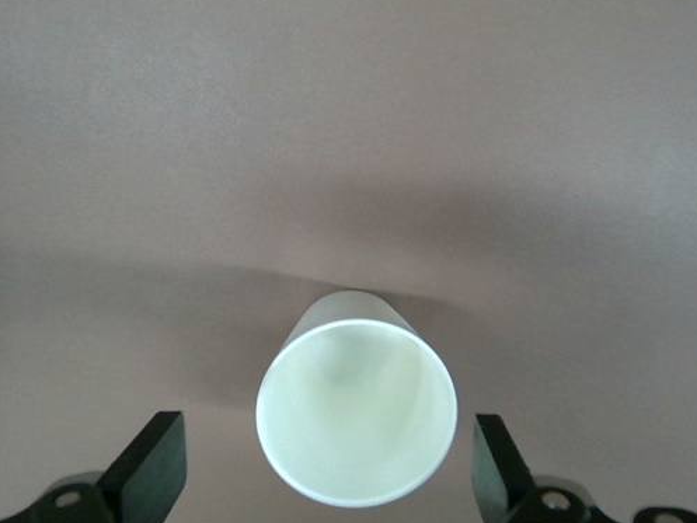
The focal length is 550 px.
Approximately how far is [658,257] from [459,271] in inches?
4.29

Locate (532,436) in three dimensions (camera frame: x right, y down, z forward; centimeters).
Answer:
(10.4, 9.9, 30.6)

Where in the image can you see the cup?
[358,412]

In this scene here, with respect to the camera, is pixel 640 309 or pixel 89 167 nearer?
pixel 89 167

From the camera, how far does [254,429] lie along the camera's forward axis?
0.299 meters

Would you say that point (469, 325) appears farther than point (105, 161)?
Yes

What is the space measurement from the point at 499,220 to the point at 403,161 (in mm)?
59

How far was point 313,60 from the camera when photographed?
0.855 ft

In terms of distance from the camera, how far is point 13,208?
0.270 m

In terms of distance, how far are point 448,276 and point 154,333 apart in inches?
6.13

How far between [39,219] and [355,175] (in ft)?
0.520

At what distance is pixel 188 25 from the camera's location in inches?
10.05

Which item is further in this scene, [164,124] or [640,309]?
[640,309]

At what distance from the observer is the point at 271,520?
31.2cm

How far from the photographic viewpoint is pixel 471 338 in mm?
293

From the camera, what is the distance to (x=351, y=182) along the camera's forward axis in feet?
0.897

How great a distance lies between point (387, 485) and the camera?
22.5 centimetres

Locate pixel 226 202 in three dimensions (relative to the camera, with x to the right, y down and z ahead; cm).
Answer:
(-6.1, -3.0, 27.3)
